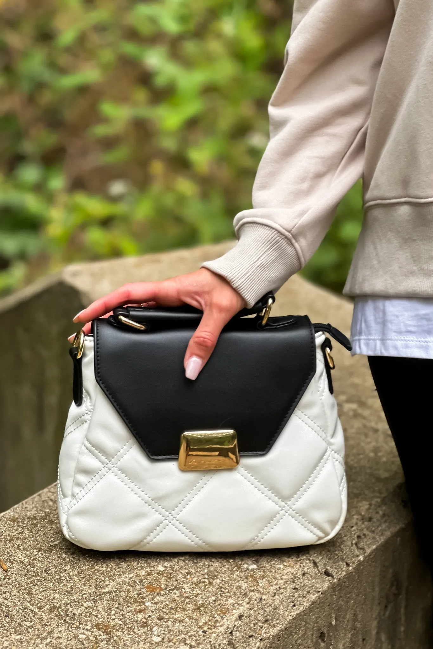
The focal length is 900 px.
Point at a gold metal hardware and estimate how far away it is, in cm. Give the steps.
Pixel: (208, 450)
Edges: (179, 453), (237, 448)
Span in pixels = √((237 − 179)² + (453 − 448)²) = 58 px
Actual span ≈ 4.6 cm
Depth = focal length × actual span / span in pixels = 900 × 4.6 / 58 = 71.4 cm
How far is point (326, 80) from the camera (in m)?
0.75
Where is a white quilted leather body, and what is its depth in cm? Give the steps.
Pixel: (200, 498)
Edges: (58, 485), (344, 481)
Span in pixels = √((344 − 58)² + (485 − 481)²) = 286 px
Actual span ≈ 23.2 cm
Depth = focal length × actual span / span in pixels = 900 × 23.2 / 286 = 73.0 cm
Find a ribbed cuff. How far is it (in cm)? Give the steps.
Pixel: (258, 262)
Edges: (222, 276), (291, 245)
Span in pixels = √((291 − 222)² + (276 − 245)²) = 76 px
Actual span ≈ 6.2 cm
Depth = focal length × actual span / span in pixels = 900 × 6.2 / 76 = 73.4 cm
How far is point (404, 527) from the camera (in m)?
0.82
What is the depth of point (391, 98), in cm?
70.1
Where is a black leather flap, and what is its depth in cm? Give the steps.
Pixel: (218, 390)
Edges: (99, 384), (313, 374)
Span in pixels = √((313 − 99)² + (384 − 374)²) = 214 px
Actual span ≈ 17.1 cm
Depth = focal length × actual span / span in pixels = 900 × 17.1 / 214 = 71.9 cm
